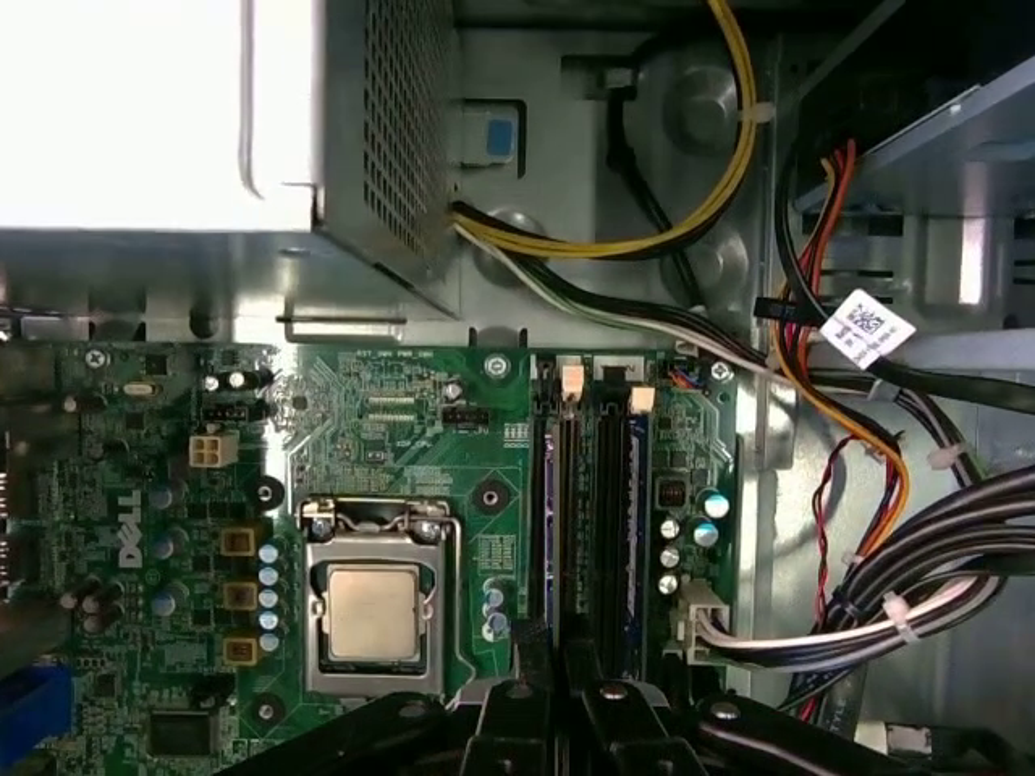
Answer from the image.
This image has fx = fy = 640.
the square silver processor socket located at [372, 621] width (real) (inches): 1.2
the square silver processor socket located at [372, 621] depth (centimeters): 20.8
